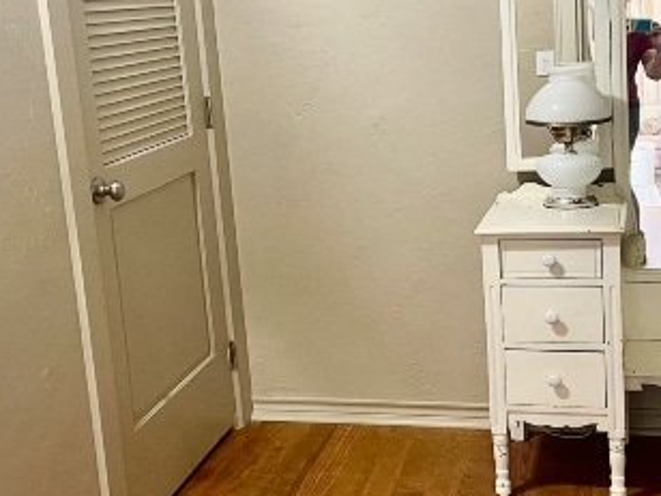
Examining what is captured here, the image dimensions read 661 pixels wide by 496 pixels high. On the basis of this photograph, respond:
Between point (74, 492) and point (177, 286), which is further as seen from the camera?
point (177, 286)

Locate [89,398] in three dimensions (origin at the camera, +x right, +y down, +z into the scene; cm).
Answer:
(-54, 33, 252)

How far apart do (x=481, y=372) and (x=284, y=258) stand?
671mm

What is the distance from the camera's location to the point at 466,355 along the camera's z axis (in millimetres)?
3328

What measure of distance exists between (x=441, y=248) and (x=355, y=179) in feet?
1.04

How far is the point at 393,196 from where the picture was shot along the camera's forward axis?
129 inches

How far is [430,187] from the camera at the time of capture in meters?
3.23

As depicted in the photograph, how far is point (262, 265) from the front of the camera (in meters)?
3.43

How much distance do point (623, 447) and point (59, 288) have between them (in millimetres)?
1414

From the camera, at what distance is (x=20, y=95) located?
2255 mm

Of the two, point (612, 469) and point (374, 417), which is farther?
point (374, 417)

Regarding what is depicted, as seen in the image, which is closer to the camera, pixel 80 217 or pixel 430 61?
pixel 80 217

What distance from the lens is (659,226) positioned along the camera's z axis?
2.99 meters

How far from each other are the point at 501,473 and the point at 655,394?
0.58 meters

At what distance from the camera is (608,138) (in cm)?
301

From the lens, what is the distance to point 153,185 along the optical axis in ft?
9.50

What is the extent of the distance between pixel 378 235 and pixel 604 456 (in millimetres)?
876

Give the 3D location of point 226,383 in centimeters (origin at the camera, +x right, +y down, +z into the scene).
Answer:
(-31, 40, 340)

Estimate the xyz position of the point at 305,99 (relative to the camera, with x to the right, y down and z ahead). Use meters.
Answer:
(-0.07, -0.43, 3.27)

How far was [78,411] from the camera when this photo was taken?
247 centimetres

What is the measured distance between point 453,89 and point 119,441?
4.34 feet
